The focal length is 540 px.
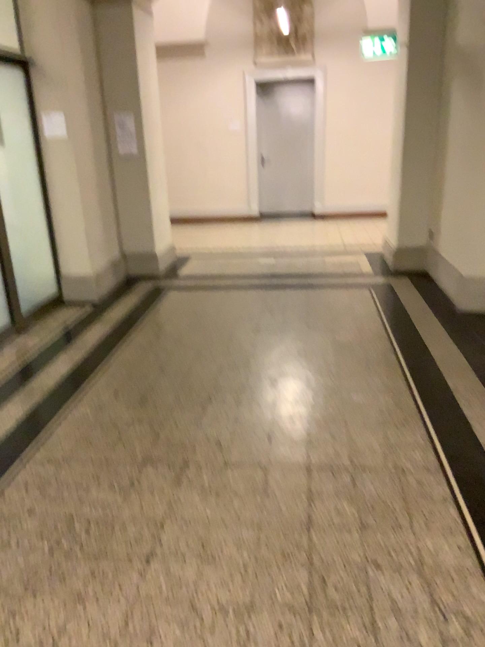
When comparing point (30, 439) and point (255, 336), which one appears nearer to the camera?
point (30, 439)

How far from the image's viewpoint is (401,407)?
3.17 meters

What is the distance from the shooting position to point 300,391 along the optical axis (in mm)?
3434

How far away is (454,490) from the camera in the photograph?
2.39m

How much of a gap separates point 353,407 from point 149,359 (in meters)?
1.64

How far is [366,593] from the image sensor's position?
1885mm

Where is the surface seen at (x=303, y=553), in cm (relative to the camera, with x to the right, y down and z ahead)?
(24, 92, 208)

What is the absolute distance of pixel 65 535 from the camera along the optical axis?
2.24 m

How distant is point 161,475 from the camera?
262 cm

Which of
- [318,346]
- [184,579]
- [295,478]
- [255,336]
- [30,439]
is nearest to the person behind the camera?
[184,579]

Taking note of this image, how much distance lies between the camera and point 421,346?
406 centimetres

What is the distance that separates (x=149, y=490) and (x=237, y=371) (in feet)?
4.62

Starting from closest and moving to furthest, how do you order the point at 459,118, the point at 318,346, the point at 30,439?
1. the point at 30,439
2. the point at 318,346
3. the point at 459,118

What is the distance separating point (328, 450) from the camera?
277cm

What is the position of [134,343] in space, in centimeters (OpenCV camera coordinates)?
(-88, 22, 441)

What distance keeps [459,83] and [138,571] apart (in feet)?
15.3

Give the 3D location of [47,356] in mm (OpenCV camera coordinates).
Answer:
(-1533, 317, 4270)

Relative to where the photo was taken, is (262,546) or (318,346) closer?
(262,546)

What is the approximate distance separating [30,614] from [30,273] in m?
3.30

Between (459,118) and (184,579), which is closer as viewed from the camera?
(184,579)

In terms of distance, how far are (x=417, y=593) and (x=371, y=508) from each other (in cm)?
47

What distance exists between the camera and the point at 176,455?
279 cm

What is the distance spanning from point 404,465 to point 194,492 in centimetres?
102
